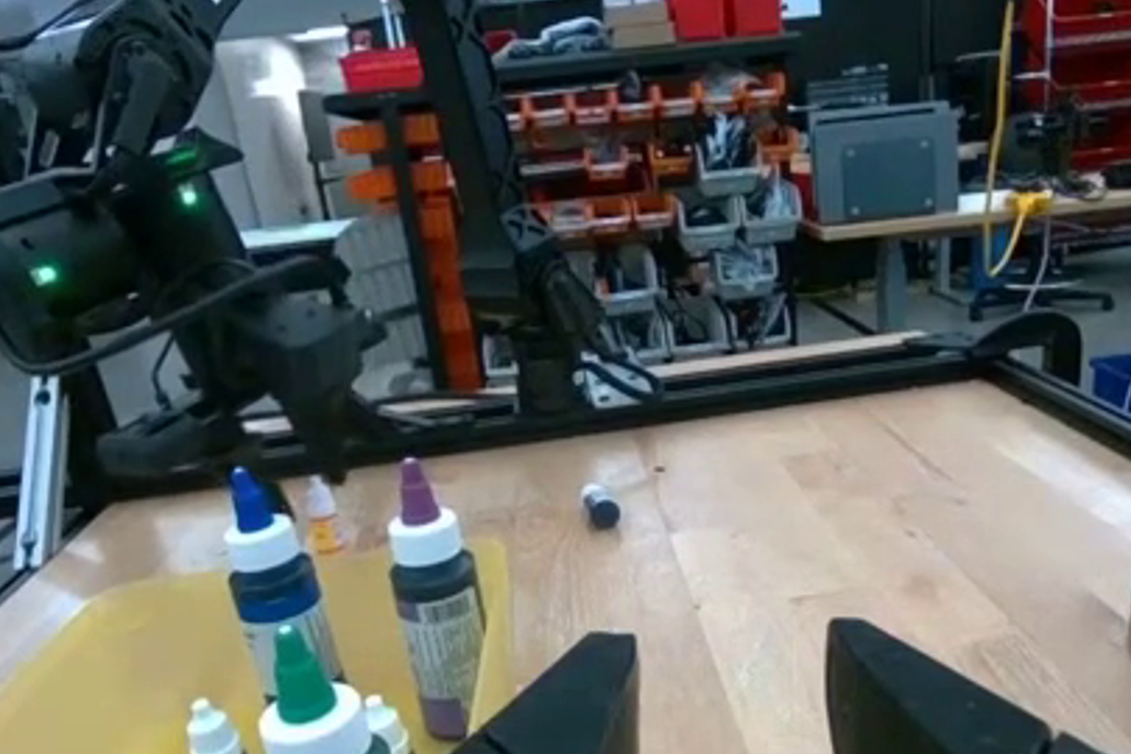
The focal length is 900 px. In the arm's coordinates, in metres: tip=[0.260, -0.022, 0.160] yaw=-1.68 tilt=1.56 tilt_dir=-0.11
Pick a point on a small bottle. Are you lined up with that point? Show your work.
Small bottle: at (434, 579)
Going straight down, the gripper lands: below the image
Error right in the image ≈ -0.105 m
Error up in the image ≈ 0.222 m
Image right, in the arm's axes = (cos(yaw), sin(yaw)) = (cos(-1.68), sin(-1.68)) = (-0.109, -0.994)
Image up, in the arm's axes = (-sin(yaw), cos(yaw)) = (0.994, -0.109)
Move = error right · image right + error up · image up = -0.105 · (-0.109, -0.994) + 0.222 · (0.994, -0.109) = (0.232, 0.080) m
Goal = tip + move = (0.260, -0.022) + (0.232, 0.080) = (0.492, 0.058) m
Distance to move = √(0.232² + 0.080²) = 0.245 m
Lined up (within 0.02 m)? 0.245 ≥ 0.02, so no
